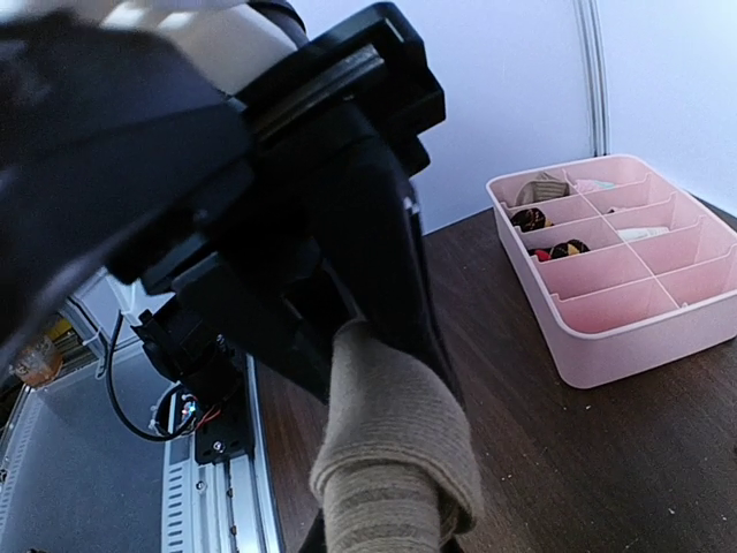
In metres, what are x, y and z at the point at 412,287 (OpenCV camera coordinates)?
(0.009, 0.003, 0.086)

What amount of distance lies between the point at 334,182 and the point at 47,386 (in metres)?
0.811

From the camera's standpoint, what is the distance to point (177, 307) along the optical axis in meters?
0.342

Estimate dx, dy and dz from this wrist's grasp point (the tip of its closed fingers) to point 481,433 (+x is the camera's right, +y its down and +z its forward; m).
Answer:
(0.092, 0.084, 0.219)

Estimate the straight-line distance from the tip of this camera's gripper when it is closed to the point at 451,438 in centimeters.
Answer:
4.2

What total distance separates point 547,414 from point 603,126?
0.612m

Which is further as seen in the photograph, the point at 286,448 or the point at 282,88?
the point at 286,448

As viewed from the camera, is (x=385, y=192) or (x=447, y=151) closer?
(x=385, y=192)

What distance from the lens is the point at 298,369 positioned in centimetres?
9.7

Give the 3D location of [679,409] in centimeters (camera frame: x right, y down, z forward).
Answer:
(26.8, 11.9, 25.4)

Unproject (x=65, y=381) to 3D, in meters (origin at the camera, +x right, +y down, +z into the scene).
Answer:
(-0.566, 0.198, 0.540)

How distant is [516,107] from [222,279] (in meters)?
0.649

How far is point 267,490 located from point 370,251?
0.326 m

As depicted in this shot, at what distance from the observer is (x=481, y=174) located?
0.642m

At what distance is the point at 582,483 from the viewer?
0.244 m

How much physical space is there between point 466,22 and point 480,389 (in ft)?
1.714

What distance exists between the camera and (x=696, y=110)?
0.429 meters

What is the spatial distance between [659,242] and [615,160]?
7.29 inches

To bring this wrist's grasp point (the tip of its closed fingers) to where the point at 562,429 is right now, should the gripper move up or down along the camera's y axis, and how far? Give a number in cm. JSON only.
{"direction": "down", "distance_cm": 7.8}

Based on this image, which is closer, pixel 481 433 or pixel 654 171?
pixel 481 433

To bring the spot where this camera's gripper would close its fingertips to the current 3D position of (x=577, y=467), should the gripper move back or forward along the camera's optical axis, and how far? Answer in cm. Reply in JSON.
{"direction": "forward", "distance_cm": 16.4}

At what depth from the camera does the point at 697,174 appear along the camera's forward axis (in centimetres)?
47.8

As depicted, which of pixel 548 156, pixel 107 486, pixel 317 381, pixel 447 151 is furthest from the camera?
pixel 548 156

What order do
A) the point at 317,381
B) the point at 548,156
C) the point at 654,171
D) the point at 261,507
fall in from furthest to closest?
the point at 548,156 → the point at 654,171 → the point at 261,507 → the point at 317,381

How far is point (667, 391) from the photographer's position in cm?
27.3

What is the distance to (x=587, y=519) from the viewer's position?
0.720 ft

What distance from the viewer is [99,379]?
51.8 centimetres
